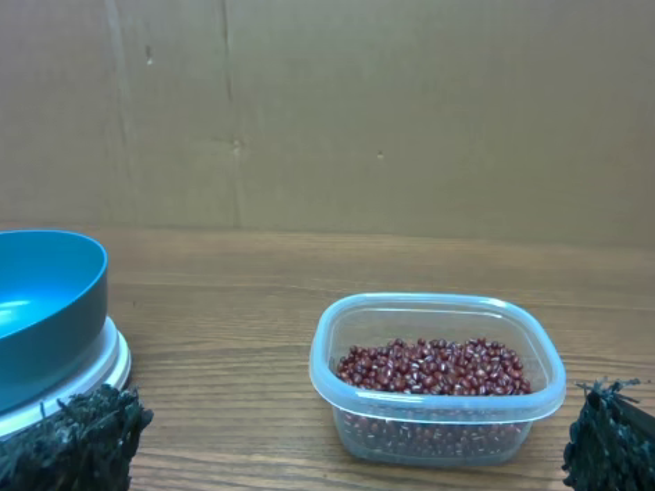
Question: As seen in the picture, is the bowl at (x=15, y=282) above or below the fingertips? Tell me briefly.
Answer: The bowl at (x=15, y=282) appears above the fingertips in the picture.

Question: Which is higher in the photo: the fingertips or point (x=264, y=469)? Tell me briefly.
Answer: In the photo, the fingertips appear higher than point (x=264, y=469).

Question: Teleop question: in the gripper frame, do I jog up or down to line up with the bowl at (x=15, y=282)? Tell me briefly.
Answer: Go down.

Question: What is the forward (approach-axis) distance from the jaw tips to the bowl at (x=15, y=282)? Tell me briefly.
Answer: 0.246 m along the approach axis.

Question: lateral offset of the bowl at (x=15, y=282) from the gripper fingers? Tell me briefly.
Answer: Probably 0.285 m to the left.

